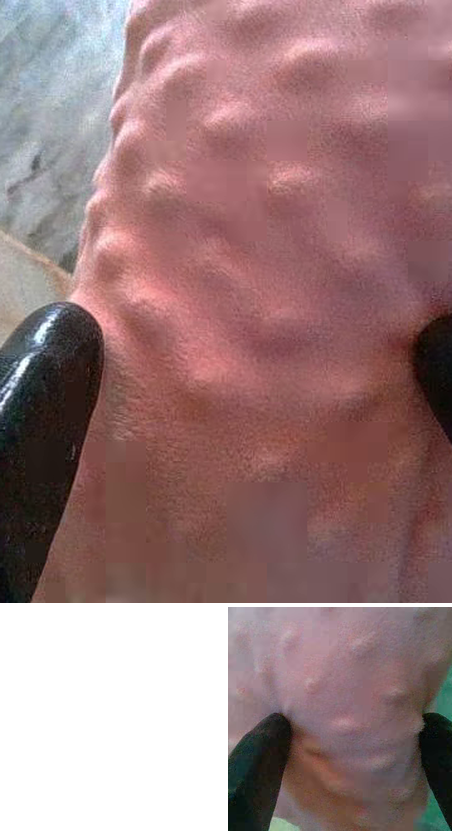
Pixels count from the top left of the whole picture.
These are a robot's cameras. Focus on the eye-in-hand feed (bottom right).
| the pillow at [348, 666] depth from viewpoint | 7.1 centimetres. |
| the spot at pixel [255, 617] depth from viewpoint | 8.5 centimetres. |
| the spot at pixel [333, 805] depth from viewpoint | 9.8 centimetres. |
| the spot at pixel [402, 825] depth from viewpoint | 10.5 centimetres. |
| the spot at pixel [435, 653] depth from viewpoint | 7.1 centimetres. |
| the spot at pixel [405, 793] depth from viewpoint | 9.2 centimetres. |
